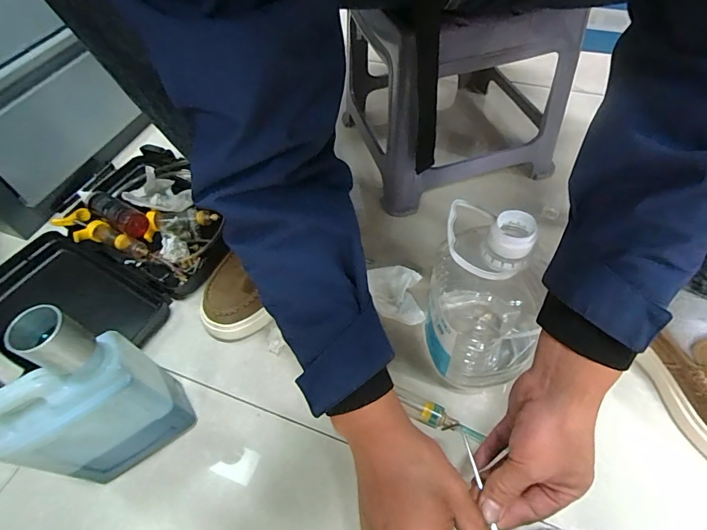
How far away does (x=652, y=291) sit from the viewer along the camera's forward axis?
0.27 m

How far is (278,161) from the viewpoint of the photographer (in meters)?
0.29

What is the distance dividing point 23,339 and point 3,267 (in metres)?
0.37

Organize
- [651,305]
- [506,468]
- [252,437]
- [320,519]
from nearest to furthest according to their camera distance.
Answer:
[651,305] < [506,468] < [320,519] < [252,437]

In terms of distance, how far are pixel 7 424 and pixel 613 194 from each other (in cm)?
50.4

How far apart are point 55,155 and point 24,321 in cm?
46.2

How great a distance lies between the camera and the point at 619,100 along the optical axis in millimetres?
271

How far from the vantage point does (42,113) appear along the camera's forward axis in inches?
24.64

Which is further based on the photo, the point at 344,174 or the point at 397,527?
the point at 344,174

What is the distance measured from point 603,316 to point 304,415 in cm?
34.3

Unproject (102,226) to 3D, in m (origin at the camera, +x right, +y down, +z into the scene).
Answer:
(-0.375, -0.057, 0.619)

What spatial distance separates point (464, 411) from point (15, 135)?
0.72 meters

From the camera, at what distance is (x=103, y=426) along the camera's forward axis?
376 mm

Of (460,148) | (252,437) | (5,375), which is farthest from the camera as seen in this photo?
(460,148)

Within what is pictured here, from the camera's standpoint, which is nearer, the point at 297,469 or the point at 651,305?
the point at 651,305

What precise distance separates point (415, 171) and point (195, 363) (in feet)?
1.31

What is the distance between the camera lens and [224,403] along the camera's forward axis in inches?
19.64

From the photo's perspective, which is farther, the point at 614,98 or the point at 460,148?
the point at 460,148

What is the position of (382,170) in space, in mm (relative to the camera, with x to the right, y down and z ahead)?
(46, -149, 645)

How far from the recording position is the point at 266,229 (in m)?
0.31

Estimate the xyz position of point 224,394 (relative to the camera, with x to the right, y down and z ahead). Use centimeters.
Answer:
(-16.1, 16.1, 50.6)

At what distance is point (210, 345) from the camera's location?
54.5 centimetres

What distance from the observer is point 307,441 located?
18.31 inches
